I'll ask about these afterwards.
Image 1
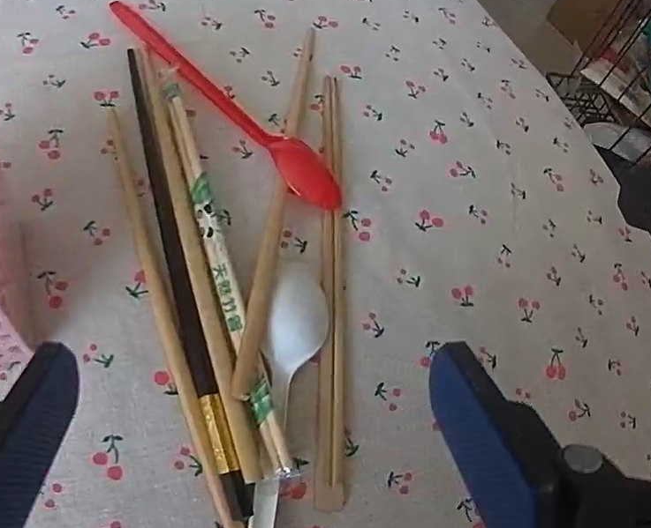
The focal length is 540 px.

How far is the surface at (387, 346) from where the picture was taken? 25.1 centimeters
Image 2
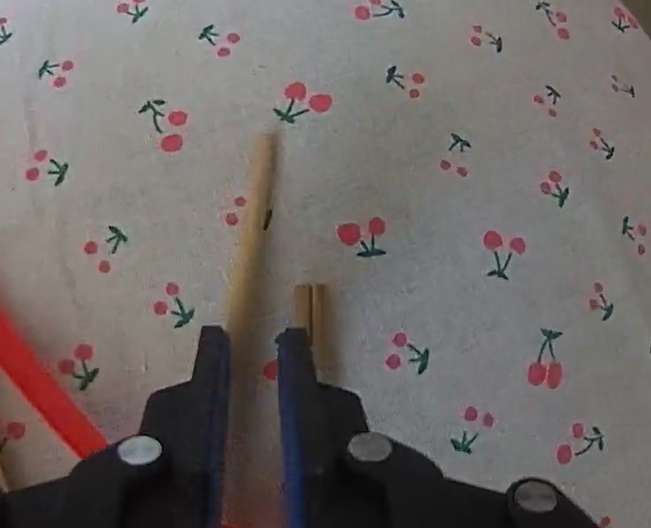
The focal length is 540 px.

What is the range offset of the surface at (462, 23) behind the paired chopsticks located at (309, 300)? 3.2 centimeters
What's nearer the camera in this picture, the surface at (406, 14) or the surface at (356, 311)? The surface at (356, 311)
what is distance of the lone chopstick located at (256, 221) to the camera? 14.5 centimeters
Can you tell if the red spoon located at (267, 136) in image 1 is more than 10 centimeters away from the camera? Yep
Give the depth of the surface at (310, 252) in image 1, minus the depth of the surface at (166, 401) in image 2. 16.7 centimeters
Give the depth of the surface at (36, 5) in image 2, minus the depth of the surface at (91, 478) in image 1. -3.8 centimeters
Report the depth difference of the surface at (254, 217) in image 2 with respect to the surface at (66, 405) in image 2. 2.3 centimeters
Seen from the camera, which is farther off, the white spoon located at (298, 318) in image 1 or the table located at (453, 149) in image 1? The table
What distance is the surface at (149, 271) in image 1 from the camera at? 22.5 centimeters
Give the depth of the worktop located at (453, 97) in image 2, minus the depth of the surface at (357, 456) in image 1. -5.9 centimeters
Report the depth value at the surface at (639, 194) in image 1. 15.2 centimeters
